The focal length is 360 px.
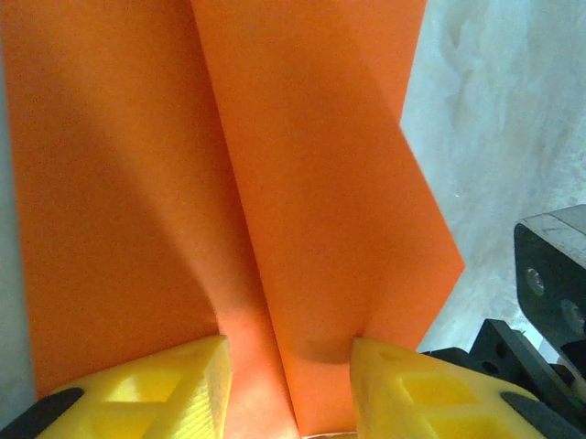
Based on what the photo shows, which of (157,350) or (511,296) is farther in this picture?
(511,296)

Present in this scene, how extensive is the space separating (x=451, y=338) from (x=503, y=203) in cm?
8.9

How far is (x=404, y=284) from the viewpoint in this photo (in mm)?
90

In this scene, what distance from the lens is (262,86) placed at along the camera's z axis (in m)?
0.065

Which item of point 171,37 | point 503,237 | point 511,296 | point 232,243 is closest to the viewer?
point 171,37

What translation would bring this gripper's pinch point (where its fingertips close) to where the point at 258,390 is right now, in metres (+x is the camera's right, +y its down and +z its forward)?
(-0.009, 0.016, 0.014)

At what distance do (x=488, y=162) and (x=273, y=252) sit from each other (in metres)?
0.144

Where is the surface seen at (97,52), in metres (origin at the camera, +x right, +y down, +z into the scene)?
(-0.029, -0.026, 0.055)

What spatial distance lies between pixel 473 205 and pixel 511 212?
68mm

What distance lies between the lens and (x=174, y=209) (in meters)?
0.072

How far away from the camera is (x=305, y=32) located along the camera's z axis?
2.46 inches

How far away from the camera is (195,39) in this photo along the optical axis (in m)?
0.064

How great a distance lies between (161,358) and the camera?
7.6cm

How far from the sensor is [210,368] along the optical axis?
0.245 feet

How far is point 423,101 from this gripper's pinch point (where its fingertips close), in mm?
91

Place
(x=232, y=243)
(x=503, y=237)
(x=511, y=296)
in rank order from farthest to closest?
(x=511, y=296) > (x=503, y=237) > (x=232, y=243)

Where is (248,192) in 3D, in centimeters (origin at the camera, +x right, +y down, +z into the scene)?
(-0.8, -0.6, 7.5)

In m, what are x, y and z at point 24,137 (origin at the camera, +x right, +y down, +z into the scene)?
(-0.039, -0.013, 0.052)

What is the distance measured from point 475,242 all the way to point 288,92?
17.2 centimetres

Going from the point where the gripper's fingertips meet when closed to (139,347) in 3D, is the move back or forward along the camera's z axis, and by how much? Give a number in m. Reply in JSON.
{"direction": "back", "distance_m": 0.018}

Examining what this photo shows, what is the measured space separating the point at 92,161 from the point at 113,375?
41 millimetres

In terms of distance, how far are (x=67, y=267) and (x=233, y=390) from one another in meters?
0.059

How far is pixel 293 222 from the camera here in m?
0.079

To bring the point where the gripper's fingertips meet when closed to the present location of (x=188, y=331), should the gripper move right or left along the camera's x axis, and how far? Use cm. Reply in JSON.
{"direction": "left", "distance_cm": 2.4}

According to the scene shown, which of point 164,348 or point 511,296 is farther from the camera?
point 511,296

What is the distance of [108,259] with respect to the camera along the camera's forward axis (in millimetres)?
66
